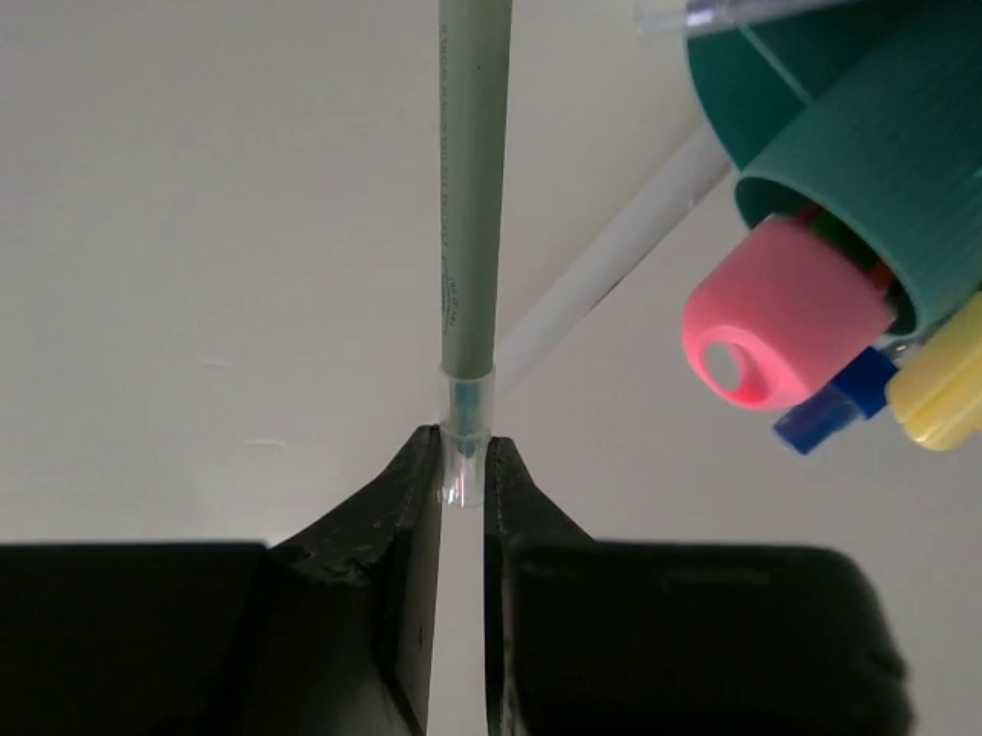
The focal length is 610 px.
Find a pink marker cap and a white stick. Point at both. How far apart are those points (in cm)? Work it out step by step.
Pink marker cap: at (783, 328), depth ≈ 14.4 cm
White stick: at (614, 253), depth ≈ 43.9 cm
Difference in the image plane ≈ 7.9 cm
Depth difference = 43.9 − 14.4 = 29.5 cm
Distance = √(difference in the image plane² + depth difference²) = √(7.9² + 29.5²) = 30.5 cm
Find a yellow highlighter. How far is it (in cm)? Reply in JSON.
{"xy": [939, 391], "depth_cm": 15.6}
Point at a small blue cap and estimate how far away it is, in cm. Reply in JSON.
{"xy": [837, 416], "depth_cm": 18.5}
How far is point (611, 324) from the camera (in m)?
0.430
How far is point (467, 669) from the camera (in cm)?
42.8
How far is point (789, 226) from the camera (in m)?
0.148
